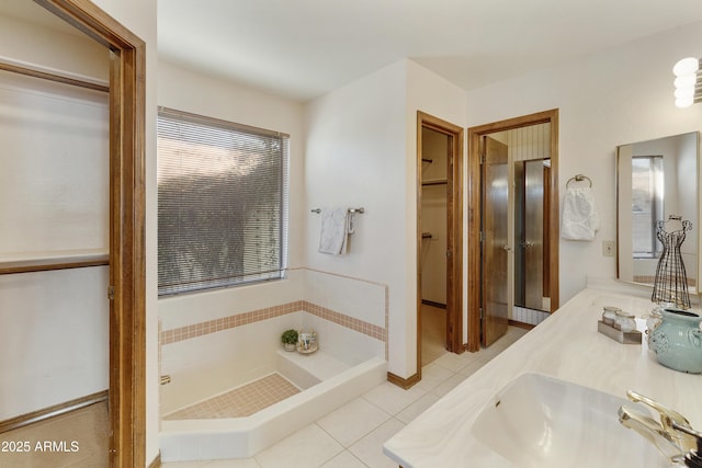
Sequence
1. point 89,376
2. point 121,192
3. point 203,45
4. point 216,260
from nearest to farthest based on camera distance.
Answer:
1. point 121,192
2. point 89,376
3. point 203,45
4. point 216,260

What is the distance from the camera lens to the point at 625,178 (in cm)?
190

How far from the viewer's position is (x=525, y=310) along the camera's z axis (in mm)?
3332

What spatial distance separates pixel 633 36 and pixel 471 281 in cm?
199

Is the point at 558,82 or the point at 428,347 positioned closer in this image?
the point at 558,82

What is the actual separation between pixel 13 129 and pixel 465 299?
325cm

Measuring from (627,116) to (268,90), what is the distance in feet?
9.02

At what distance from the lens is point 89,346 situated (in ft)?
5.55

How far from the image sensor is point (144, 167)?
1.32m

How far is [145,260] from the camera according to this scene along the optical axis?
1.34 m

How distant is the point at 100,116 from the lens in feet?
5.51

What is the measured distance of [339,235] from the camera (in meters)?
2.56

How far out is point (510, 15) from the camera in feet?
5.50

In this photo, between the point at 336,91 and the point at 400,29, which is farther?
the point at 336,91

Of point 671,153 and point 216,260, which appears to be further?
point 216,260

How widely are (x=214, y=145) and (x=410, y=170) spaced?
167 cm

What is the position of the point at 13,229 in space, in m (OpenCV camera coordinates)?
(-1.74, -0.02, 1.51)

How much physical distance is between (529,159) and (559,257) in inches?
58.9

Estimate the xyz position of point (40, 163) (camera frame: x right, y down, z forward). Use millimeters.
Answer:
(-1670, -377, 1570)

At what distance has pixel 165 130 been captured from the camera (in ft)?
7.41

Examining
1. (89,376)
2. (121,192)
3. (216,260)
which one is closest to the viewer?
(121,192)

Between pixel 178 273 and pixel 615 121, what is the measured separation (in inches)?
131

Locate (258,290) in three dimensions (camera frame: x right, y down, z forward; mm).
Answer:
(-855, 526, 2697)
